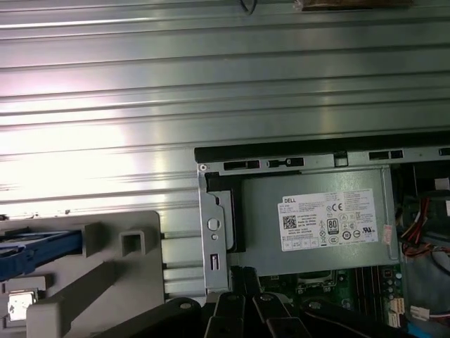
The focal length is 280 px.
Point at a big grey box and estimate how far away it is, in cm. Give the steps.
Pixel: (309, 218)
Opposite edges: (245, 228), (393, 215)
Size in the image = sqrt((393 - 245)**2 + (228 - 215)**2) = 149 px
True size ~ 11.9 cm
Depth = focal length * true size / size in the image = 280 * 11.9 / 149 = 22.4 cm
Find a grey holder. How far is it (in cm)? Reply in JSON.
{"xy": [105, 282], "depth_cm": 33.4}
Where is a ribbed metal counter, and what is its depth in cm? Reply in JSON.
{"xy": [211, 84], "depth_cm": 38.2}
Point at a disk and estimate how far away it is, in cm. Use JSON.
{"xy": [35, 250], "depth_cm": 24.6}
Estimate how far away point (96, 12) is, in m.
0.383
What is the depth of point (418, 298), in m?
0.369
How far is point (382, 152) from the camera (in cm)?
21.2
